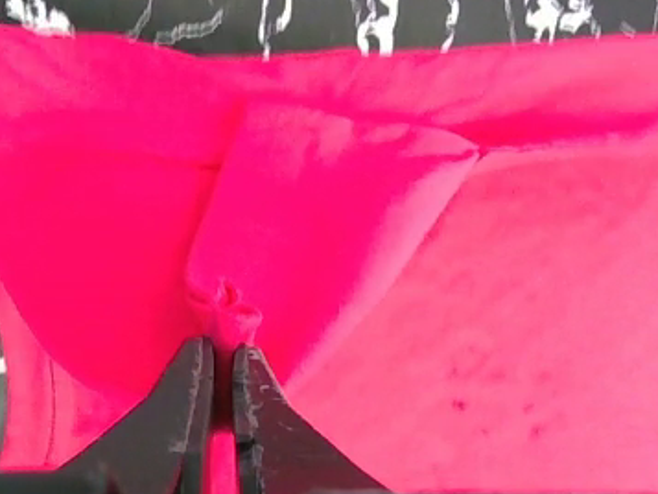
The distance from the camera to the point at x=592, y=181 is 16.4in.
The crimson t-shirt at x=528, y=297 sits 15.6in from the camera.
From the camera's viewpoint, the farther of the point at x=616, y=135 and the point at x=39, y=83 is the point at x=616, y=135.
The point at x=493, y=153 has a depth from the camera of 14.8in.
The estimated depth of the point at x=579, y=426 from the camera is 16.2in.
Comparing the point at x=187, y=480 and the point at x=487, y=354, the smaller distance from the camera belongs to the point at x=187, y=480.
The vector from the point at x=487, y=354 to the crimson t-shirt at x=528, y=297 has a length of 1.5in.
